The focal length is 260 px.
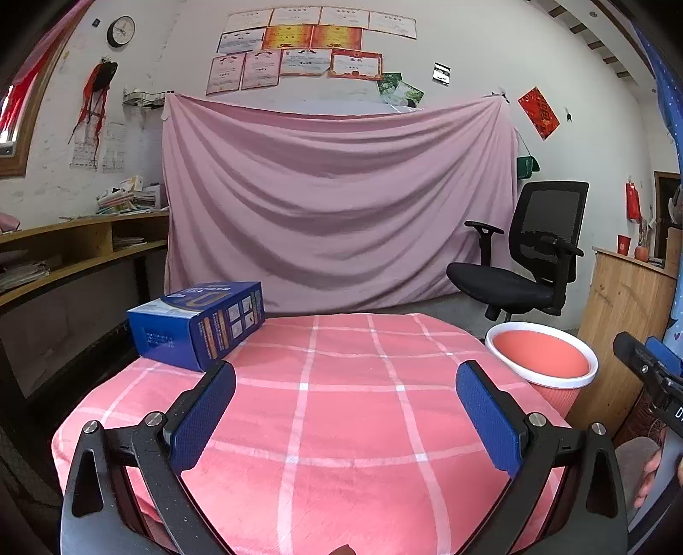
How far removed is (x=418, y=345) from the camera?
16.06 inches

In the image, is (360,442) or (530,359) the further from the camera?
(530,359)

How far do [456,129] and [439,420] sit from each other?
1355mm

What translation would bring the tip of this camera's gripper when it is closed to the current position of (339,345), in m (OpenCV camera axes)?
(-0.005, 0.052, 0.259)

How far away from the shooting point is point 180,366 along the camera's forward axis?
273 mm

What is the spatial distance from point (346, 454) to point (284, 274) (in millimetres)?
1043

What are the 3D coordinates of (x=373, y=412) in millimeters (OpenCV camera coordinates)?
(30, 120, 232)

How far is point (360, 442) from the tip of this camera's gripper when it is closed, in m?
0.117

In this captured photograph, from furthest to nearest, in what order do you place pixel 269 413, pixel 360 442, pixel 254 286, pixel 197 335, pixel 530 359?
pixel 530 359 → pixel 254 286 → pixel 197 335 → pixel 269 413 → pixel 360 442

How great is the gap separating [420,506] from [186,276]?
48.80 inches

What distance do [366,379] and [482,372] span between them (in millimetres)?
209

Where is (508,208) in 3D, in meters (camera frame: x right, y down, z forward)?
(0.878, -0.420, 1.139)

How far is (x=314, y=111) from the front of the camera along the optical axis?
1038mm

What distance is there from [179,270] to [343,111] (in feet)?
3.525

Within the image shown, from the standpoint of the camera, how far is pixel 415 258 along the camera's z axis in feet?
3.925

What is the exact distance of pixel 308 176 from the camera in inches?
42.97

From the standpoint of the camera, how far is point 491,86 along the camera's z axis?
101.1 cm

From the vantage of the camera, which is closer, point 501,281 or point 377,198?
point 501,281

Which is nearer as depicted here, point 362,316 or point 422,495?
point 422,495

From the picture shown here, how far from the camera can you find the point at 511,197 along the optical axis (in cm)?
112.5

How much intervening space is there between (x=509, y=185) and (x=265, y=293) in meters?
1.376

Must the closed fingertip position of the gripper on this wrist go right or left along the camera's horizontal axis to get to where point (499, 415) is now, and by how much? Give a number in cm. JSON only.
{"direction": "right", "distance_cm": 5.1}

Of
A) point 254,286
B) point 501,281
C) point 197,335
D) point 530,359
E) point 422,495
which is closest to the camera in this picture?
point 422,495

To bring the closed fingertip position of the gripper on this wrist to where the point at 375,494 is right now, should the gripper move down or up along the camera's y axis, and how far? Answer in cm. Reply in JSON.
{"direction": "down", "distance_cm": 11.0}

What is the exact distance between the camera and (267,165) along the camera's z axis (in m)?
1.052

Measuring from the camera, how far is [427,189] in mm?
1138

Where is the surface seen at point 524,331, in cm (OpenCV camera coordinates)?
(44.3, 10.6, 51.9)
